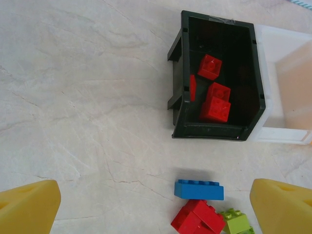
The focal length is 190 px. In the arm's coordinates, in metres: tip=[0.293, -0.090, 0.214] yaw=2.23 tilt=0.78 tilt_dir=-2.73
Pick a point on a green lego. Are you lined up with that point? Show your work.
Green lego: at (236, 222)
Where the gripper would land if it went straight down: (121, 180)
Gap right in the image: about 0.158 m
Gap up in the image: about -0.056 m
Image right, in the arm's axes = (cos(yaw), sin(yaw)) = (cos(2.23), sin(2.23)) = (-0.612, 0.790)
Image up, in the arm's axes = (-sin(yaw), cos(yaw)) = (-0.790, -0.612)
Move = gap right * image right + gap up * image up = 0.158 * (-0.612, 0.790) + (-0.056) * (-0.790, -0.612) = (-0.052, 0.159) m
Target = tip + move = (0.293, -0.090) + (-0.052, 0.159) = (0.241, 0.069) m
Distance to move = sqrt((-0.052)^2 + 0.159^2) = 0.167 m
Lined up (within 0.02 m)? 0.167 >= 0.02, so no
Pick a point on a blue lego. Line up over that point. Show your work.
Blue lego: at (199, 190)
Where the gripper would land if it went straight down: (121, 180)
Gap right in the image: about 0.105 m
Gap up in the image: about -0.013 m
Image right, in the arm's axes = (cos(yaw), sin(yaw)) = (cos(2.23), sin(2.23)) = (-0.612, 0.790)
Image up, in the arm's axes = (-sin(yaw), cos(yaw)) = (-0.790, -0.612)
Move = gap right * image right + gap up * image up = 0.105 * (-0.612, 0.790) + (-0.013) * (-0.790, -0.612) = (-0.054, 0.091) m
Target = tip + move = (0.293, -0.090) + (-0.054, 0.091) = (0.239, 0.001) m
Distance to move = sqrt((-0.054)^2 + 0.091^2) = 0.106 m
Lined up to begin with (within 0.02 m)? 0.106 >= 0.02, so no
